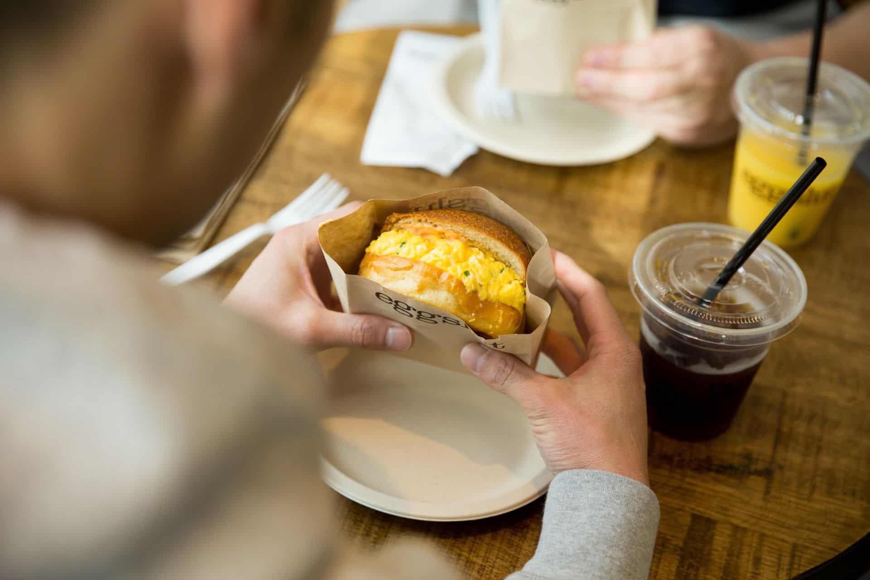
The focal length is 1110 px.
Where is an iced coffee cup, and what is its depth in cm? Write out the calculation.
Position in the image: (711, 333)
Edges: (683, 439), (728, 227)
Span in pixels = sqrt((728 - 683)**2 + (439 - 227)**2) = 217 px
True span ~ 13.2 cm
Distance = focal length * true span / span in pixels = 1110 * 13.2 / 217 = 67.5 cm
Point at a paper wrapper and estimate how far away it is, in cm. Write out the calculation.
Position in the image: (423, 316)
Edges: (320, 244), (548, 311)
Span in pixels = sqrt((548 - 320)**2 + (311 - 244)**2) = 238 px
True span ~ 14.4 cm
Distance = focal length * true span / span in pixels = 1110 * 14.4 / 238 = 67.2 cm
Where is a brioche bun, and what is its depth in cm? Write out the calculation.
Position in the image: (453, 267)
Edges: (375, 239), (524, 293)
Span in pixels = sqrt((524 - 375)**2 + (293 - 239)**2) = 158 px
True span ~ 9.6 cm
Distance = focal length * true span / span in pixels = 1110 * 9.6 / 158 = 67.4 cm
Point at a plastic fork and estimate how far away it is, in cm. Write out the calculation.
Position in the image: (283, 218)
Edges: (163, 282), (345, 187)
Span in pixels = sqrt((345 - 163)**2 + (282 - 187)**2) = 205 px
True span ~ 14.9 cm
Distance = focal length * true span / span in pixels = 1110 * 14.9 / 205 = 80.7 cm
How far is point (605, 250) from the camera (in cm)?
81.6
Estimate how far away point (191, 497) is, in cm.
37.9
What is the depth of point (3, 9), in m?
0.366
